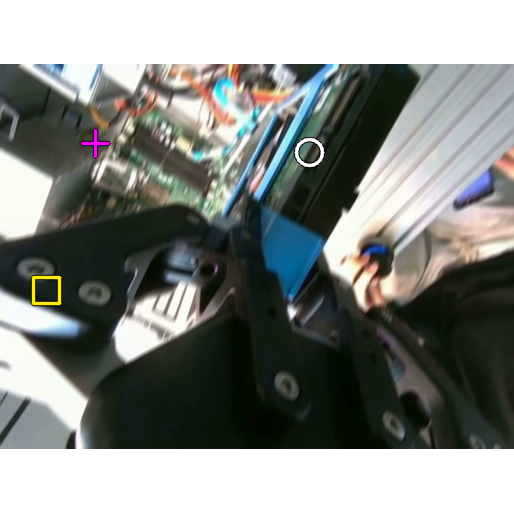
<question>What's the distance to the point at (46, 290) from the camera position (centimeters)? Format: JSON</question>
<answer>{"result_cm": 6.3}</answer>
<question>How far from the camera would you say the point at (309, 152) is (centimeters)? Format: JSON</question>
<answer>{"result_cm": 13.5}</answer>
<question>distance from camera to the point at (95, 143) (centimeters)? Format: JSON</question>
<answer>{"result_cm": 47.5}</answer>
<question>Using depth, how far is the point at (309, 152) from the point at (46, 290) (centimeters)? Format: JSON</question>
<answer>{"result_cm": 11.0}</answer>
